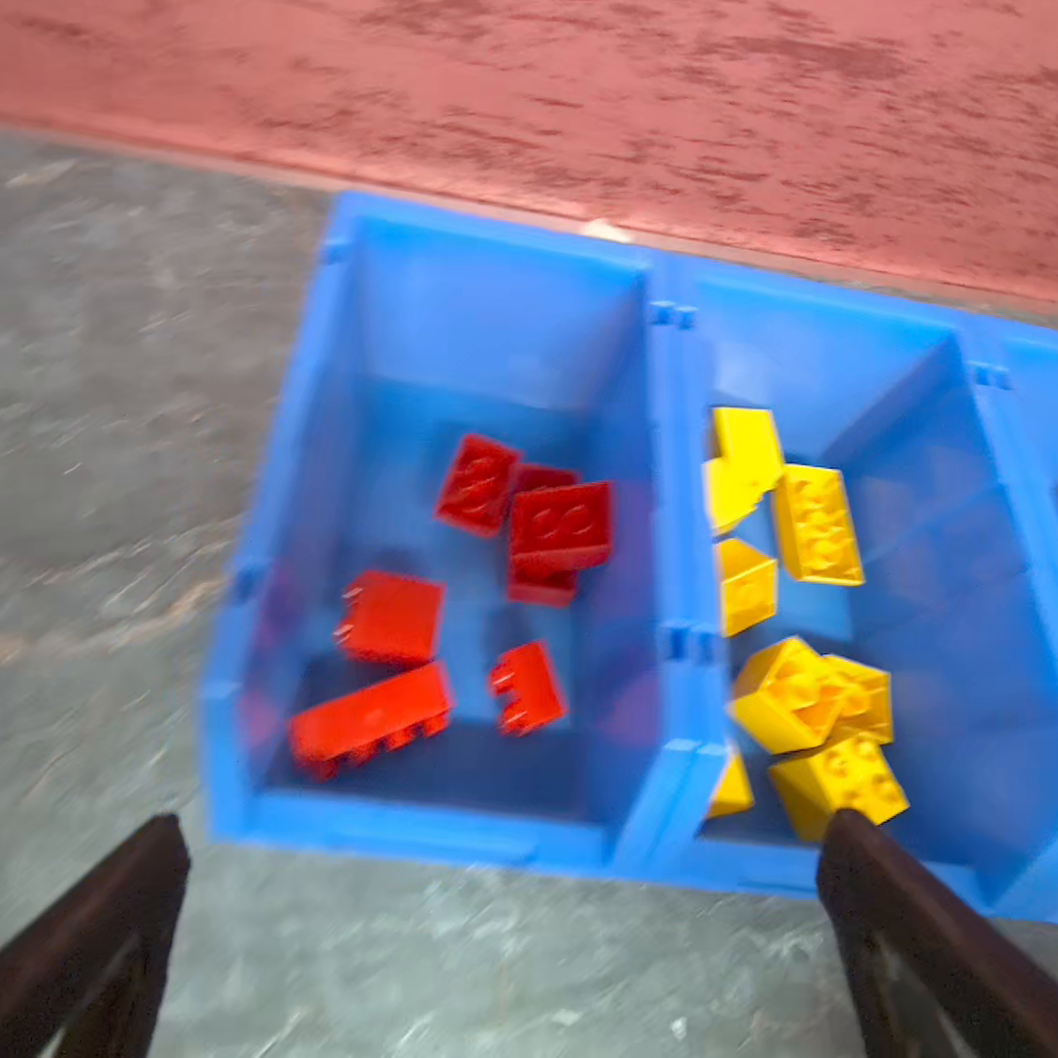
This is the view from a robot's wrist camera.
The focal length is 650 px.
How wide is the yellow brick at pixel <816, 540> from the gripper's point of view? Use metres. 0.041 m
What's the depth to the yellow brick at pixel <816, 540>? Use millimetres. 348 mm
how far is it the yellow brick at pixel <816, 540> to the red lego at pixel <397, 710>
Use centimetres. 23.6 cm
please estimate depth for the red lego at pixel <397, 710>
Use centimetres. 26.6 cm
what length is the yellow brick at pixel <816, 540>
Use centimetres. 6.2 cm
